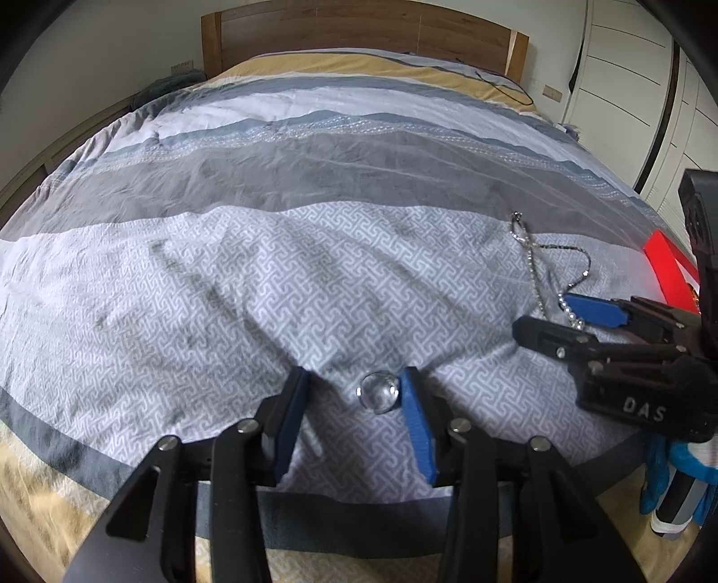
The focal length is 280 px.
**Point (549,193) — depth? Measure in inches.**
about 9.3 in

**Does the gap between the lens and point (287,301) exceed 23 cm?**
nope

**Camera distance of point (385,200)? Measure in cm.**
about 18.3 cm

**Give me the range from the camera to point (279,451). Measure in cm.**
about 6.8 cm

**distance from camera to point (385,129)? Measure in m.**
about 0.281 m

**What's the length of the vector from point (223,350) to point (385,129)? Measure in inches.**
about 11.8 in

